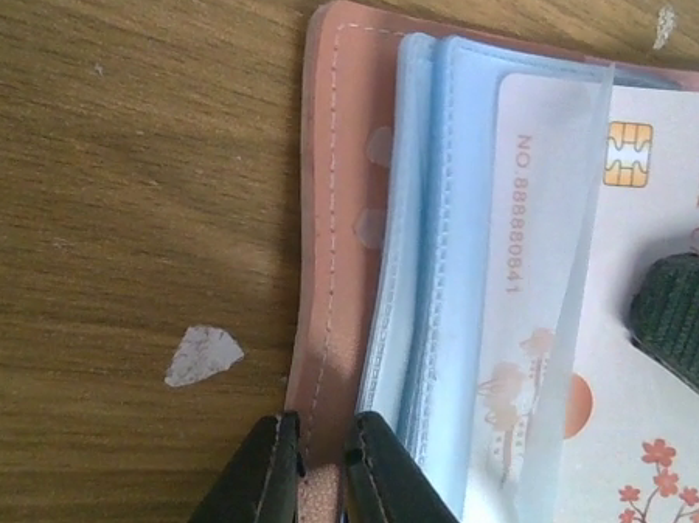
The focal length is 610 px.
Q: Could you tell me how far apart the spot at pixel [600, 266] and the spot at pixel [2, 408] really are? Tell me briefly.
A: Around 0.10 m, point to point.
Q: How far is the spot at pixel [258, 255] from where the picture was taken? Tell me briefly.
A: About 0.09 m.
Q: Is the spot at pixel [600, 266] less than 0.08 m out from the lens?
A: No.
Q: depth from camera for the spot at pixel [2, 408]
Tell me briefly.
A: About 0.08 m from the camera.
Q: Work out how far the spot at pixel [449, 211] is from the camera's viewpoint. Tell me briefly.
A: It's roughly 0.10 m from the lens.
